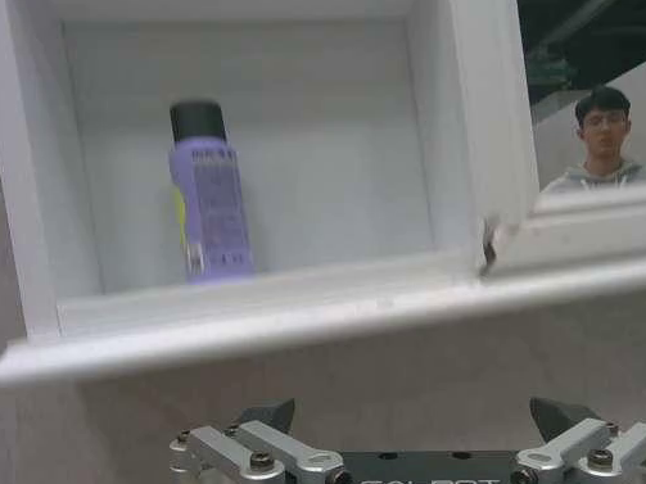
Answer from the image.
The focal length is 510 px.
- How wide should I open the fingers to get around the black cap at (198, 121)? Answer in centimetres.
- 3 cm
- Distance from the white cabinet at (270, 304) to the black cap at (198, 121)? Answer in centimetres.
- 13 cm
